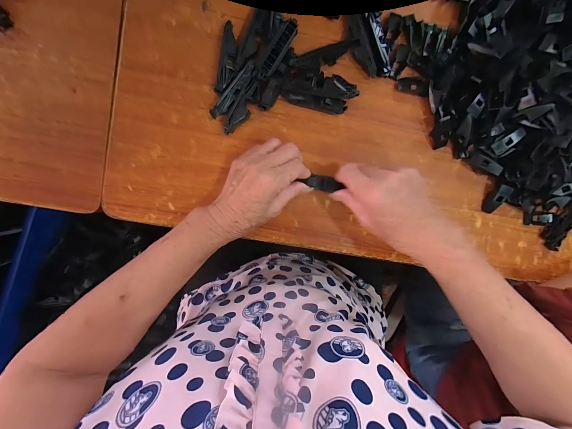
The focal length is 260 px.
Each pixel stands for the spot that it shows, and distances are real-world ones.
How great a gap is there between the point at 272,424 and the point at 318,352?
0.235 feet

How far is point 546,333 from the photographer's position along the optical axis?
23.9cm

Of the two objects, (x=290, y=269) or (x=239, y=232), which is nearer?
(x=239, y=232)

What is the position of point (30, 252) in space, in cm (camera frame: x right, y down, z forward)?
(-59.7, 9.0, 61.6)

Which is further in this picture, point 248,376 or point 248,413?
point 248,376

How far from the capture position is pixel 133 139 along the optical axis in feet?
1.047

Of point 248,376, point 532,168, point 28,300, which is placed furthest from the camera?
point 28,300

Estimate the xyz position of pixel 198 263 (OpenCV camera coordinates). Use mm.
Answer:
(-96, 54, 289)

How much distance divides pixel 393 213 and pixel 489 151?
20.1 centimetres

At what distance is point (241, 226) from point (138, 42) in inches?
9.73

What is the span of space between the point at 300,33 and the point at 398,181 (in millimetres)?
213

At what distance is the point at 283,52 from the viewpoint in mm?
306

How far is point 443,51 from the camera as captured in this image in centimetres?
32.8

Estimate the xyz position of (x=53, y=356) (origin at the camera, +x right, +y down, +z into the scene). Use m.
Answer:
(-0.205, 0.125, 0.232)

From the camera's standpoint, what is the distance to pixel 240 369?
0.204 meters

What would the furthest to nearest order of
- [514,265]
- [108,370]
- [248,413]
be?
[514,265] > [108,370] > [248,413]

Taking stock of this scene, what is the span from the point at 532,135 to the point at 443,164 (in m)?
0.107

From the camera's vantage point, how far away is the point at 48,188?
31.7 centimetres

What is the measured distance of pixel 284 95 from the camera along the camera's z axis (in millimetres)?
327

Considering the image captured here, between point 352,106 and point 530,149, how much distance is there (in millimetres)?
233

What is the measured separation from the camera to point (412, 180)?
27.8 cm

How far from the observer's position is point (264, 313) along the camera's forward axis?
284 mm

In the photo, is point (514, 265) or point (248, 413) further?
point (514, 265)
